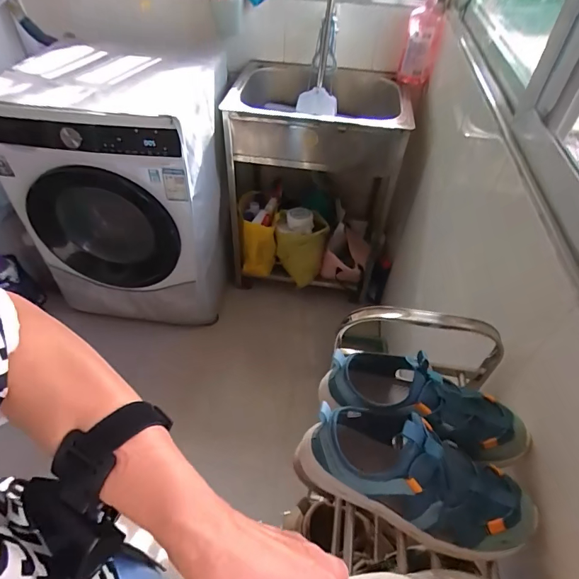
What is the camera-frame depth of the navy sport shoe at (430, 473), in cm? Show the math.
Edges: (313, 424), (532, 535)
True size parallel to the image plane ≈ 26.6 cm
Size in pixels = √((532 − 313)² + (535 − 424)²) = 246 px
Focal length ≈ 400 px
Depth = focal length × true size ÷ size in pixels = 400 × 26.6 ÷ 246 = 43.3 cm
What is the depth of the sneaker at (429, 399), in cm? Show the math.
Edges: (331, 361), (530, 435)
True size parallel to the image plane ≈ 26.2 cm
Size in pixels = √((530 − 331)² + (435 − 361)²) = 212 px
Depth = focal length × true size ÷ size in pixels = 400 × 26.2 ÷ 212 = 49.4 cm
